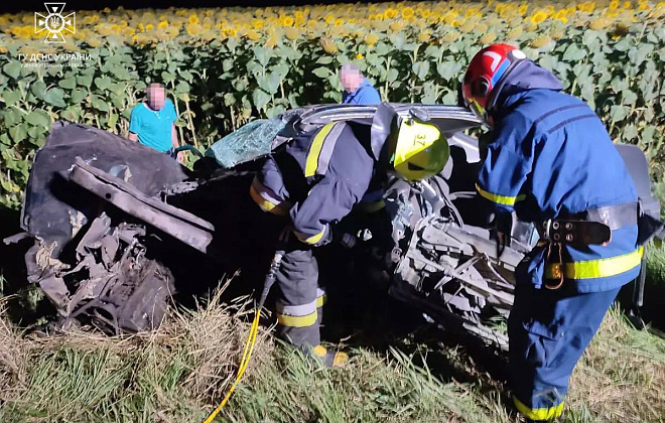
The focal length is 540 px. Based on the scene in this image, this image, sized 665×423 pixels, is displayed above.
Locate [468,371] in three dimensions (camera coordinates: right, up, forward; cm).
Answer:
(82, -96, 324)

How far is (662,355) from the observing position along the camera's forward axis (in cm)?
329

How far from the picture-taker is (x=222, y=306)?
3510mm

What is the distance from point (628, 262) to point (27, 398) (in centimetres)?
319

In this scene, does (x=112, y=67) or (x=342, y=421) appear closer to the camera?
(x=342, y=421)

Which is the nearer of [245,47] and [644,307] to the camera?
[644,307]

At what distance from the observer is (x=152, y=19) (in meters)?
11.3

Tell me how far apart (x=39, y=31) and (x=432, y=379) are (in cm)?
746

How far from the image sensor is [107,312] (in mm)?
3338

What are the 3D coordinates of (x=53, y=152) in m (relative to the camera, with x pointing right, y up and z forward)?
(-1.70, 0.36, 3.28)

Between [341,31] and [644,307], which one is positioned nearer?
[644,307]

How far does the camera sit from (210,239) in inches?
129

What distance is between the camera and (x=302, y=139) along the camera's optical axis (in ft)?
9.80

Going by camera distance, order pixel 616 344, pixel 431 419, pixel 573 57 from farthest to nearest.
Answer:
pixel 573 57
pixel 616 344
pixel 431 419

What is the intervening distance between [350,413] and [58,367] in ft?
5.63

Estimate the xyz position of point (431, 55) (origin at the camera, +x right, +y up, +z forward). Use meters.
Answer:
(1.03, 1.62, 5.60)

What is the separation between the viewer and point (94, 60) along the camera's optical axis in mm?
5680

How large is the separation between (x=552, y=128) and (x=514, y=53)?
0.47m

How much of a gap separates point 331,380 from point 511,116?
1760 mm

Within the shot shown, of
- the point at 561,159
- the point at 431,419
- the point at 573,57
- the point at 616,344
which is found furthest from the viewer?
the point at 573,57

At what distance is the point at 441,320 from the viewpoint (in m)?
3.26

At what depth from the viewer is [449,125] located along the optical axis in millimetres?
3561

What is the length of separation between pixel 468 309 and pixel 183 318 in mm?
1716
